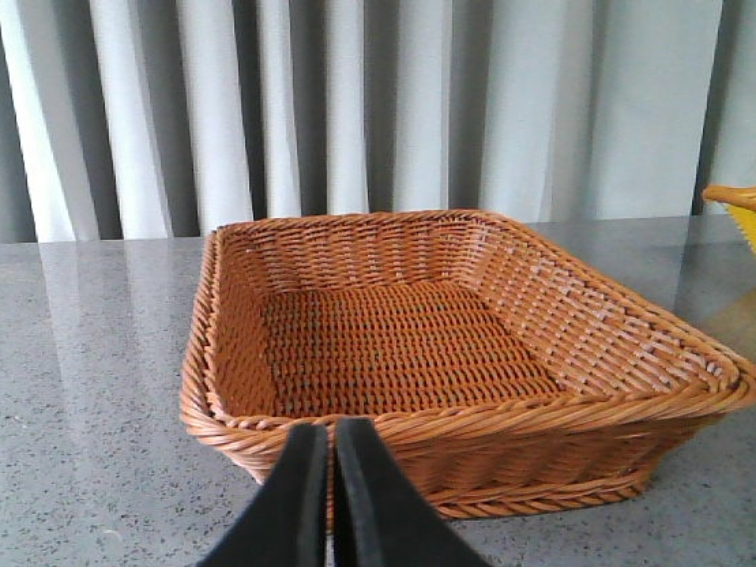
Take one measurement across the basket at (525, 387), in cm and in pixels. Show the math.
True span ≈ 24.9 cm
Edge pixels: (194, 312), (724, 412)
Apparent span = sqrt((724 - 194)^2 + (412 - 312)^2) = 539 px
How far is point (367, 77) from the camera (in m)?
0.731
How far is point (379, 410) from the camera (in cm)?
36.2
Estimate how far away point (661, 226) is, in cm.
76.2
